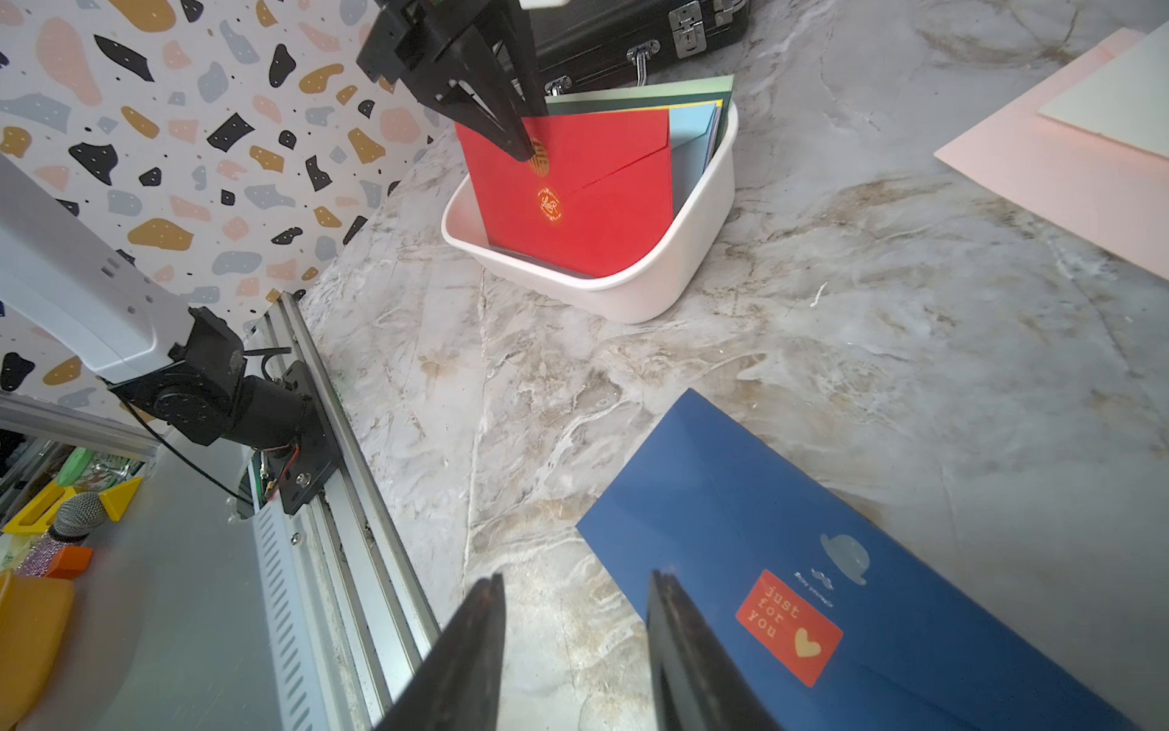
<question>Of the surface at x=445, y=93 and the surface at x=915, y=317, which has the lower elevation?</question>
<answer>the surface at x=915, y=317</answer>
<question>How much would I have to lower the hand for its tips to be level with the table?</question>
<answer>around 14.2cm</answer>
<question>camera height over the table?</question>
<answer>around 23.8cm</answer>
